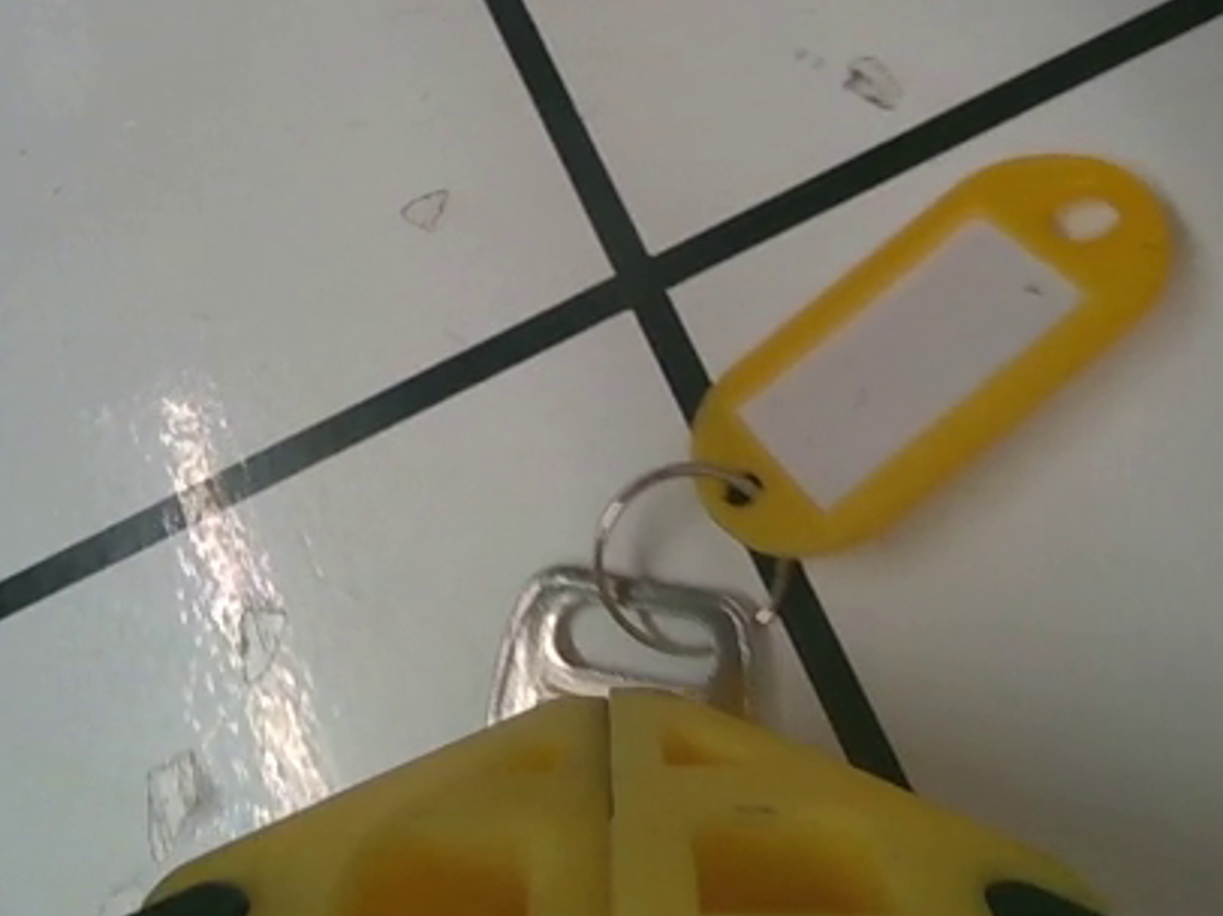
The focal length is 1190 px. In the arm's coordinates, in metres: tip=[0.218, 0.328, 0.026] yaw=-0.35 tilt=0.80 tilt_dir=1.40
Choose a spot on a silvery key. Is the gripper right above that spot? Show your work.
Silvery key: at (552, 643)
Spot straight below the gripper: (646, 755)
Gap right in the picture ≈ -0.008 m
Gap up in the picture ≈ 0.011 m
Picture right, in the arm's axes = (cos(yaw), sin(yaw)) = (cos(-0.35), sin(-0.35)) = (0.939, -0.343)
Picture up, in the arm's axes = (-sin(yaw), cos(yaw)) = (0.343, 0.939)
Move = gap right × picture right + gap up × picture up = -0.008 × (0.939, -0.343) + 0.011 × (0.343, 0.939) = (-0.004, 0.013) m
Target = tip + move = (0.218, 0.328) + (-0.004, 0.013) = (0.214, 0.341) m
Distance to move = √((-0.004)² + 0.013²) = 0.014 m
Lined up (within 0.02 m)? 0.014 < 0.02, so yes
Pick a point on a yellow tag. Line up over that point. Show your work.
Yellow tag: at (935, 357)
Spot straight below the gripper: (646, 755)
Gap right in the picture ≈ 0.030 m
Gap up in the picture ≈ 0.035 m
Picture right, in the arm's axes = (cos(yaw), sin(yaw)) = (cos(-0.35), sin(-0.35)) = (0.939, -0.343)
Picture up, in the arm's axes = (-sin(yaw), cos(yaw)) = (0.343, 0.939)
Move = gap right × picture right + gap up × picture up = 0.030 × (0.939, -0.343) + 0.035 × (0.343, 0.939) = (0.040, 0.023) m
Target = tip + move = (0.218, 0.328) + (0.040, 0.023) = (0.258, 0.351) m
Distance to move = √(0.040² + 0.023²) = 0.046 m
Lined up before moving (within 0.02 m)? 0.046 ≥ 0.02, so no
